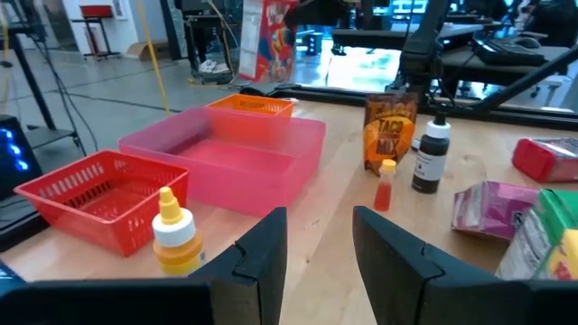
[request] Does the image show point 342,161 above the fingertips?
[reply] Yes
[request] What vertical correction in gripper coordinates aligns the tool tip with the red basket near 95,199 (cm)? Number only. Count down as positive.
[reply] 11.7
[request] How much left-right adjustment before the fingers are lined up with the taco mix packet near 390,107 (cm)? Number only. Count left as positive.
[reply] -12.8
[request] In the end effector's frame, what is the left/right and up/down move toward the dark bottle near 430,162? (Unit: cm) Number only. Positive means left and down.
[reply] (-16.9, 7.0)
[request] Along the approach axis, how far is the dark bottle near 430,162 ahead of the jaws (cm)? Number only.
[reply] 26.0
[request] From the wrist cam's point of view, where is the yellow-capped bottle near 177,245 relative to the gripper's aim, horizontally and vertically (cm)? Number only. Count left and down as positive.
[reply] (8.8, 6.4)
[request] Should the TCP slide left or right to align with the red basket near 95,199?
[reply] left
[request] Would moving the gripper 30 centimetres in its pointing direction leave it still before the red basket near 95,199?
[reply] No
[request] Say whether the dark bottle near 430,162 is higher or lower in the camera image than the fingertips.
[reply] Higher
